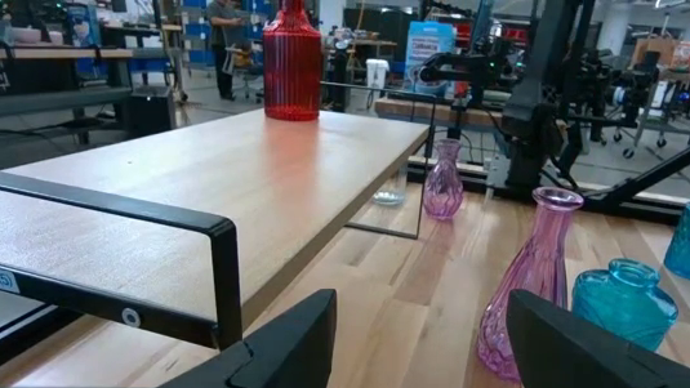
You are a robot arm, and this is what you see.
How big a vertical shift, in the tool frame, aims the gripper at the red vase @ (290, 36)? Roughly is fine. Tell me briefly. Roughly 10 centimeters up.
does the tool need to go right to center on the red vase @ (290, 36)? no
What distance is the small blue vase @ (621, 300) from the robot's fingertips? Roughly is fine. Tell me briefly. Distance is 23 centimeters.
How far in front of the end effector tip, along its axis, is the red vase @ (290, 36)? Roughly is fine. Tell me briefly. Estimated 35 centimeters.
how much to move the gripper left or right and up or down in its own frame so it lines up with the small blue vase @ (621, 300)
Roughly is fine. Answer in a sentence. It's 15 centimeters right and 9 centimeters down in the gripper's frame.
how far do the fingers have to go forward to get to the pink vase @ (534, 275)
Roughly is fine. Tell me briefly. Roughly 18 centimeters ahead of the tips.
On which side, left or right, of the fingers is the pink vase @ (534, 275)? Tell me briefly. Hmm, right.
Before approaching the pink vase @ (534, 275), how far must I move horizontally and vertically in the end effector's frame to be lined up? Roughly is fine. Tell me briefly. Move 9 centimeters right and 7 centimeters down.
